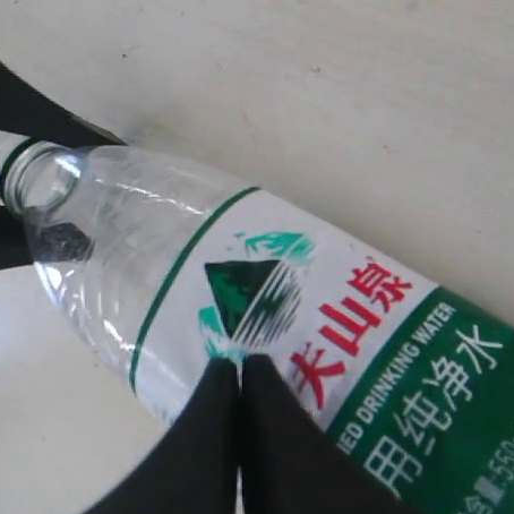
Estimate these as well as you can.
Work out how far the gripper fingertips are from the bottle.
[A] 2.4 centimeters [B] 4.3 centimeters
[B]
